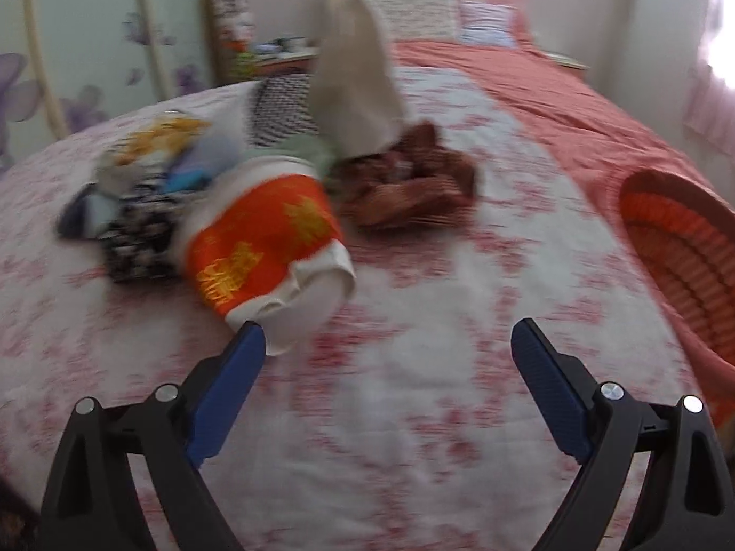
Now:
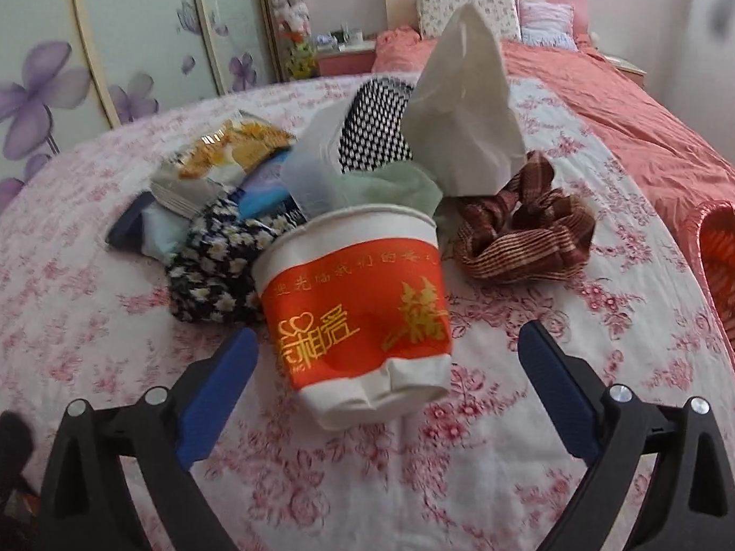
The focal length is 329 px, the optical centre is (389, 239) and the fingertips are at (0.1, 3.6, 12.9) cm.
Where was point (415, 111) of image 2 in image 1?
[312, 91]
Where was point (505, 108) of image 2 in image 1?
[385, 78]
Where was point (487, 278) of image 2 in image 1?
[372, 223]
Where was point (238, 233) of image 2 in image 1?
[159, 201]
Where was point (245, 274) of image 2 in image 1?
[167, 236]
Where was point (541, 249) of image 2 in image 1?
[420, 194]
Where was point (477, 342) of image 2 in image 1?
[366, 282]
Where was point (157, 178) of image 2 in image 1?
[97, 167]
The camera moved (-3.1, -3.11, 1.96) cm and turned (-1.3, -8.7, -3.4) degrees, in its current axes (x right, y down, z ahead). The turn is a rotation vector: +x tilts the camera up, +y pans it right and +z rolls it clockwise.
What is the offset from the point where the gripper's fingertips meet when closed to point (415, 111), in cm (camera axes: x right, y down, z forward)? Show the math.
Match in image 1: (312, 91)
Lens distortion: too large to triangulate
Estimated depth ≈ 18.6 cm
Right of the camera ≈ 1.6 cm
Down from the camera ≈ -7.6 cm
Offset = (right, down, depth) − fingertips = (1.6, -7.6, 18.6) − (0.1, 3.6, 12.9) = (1.5, -11.2, 5.7) cm
Between the fingers? no
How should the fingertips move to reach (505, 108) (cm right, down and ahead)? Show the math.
Match in image 1: (385, 78)
Lens distortion: too large to triangulate
Estimated depth ≈ 16.4 cm
Right of the camera ≈ 6.5 cm
Down from the camera ≈ -7.3 cm
Offset = (right, down, depth) − fingertips = (6.5, -7.3, 16.4) − (0.1, 3.6, 12.9) = (6.4, -10.9, 3.5) cm
Between the fingers? no
